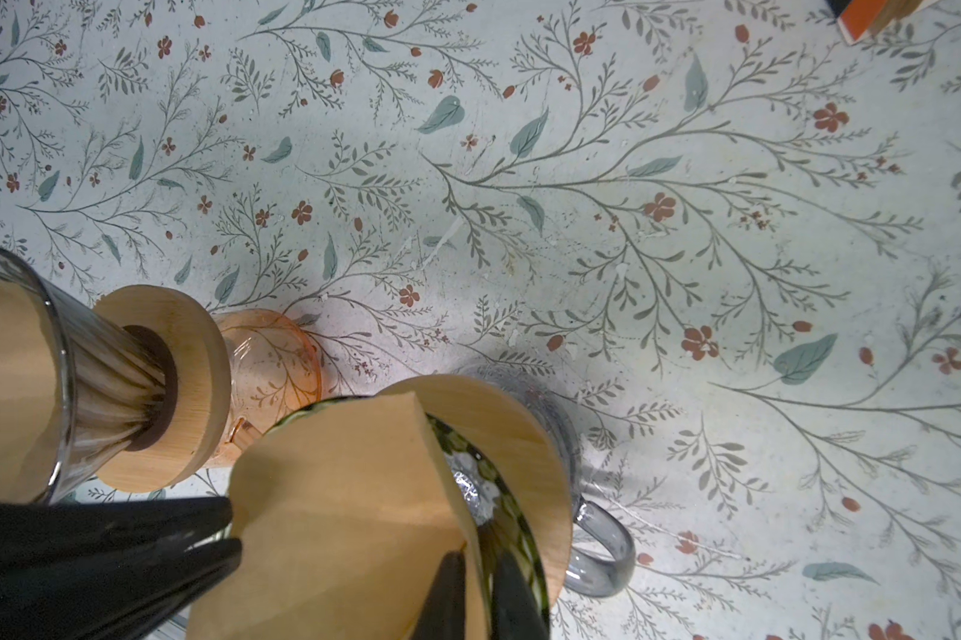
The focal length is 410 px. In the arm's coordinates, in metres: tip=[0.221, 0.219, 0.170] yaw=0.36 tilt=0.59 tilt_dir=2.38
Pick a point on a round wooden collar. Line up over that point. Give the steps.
Round wooden collar: pixel (522, 428)
Where the gripper would land: (516, 503)
Offset right in the picture: about 0.002 m
Offset up in the picture: about 0.025 m
Picture right, in the arm's axes = (cos(yaw), sin(yaw)) = (cos(0.36), sin(0.36)) = (0.936, 0.352)
Picture up, in the arm's axes = (-sin(yaw), cos(yaw)) = (-0.352, 0.936)
Move = offset right * picture right + offset up * picture up = 0.002 * (0.936, 0.352) + 0.025 * (-0.352, 0.936) = (-0.007, 0.024) m
New position = tip + move = (0.221, 0.219) + (-0.007, 0.024) = (0.214, 0.243) m
Distance to move = sqrt((-0.007)^2 + 0.024^2) = 0.025 m
Lined up before the move (within 0.02 m)? 0.025 >= 0.02, so no
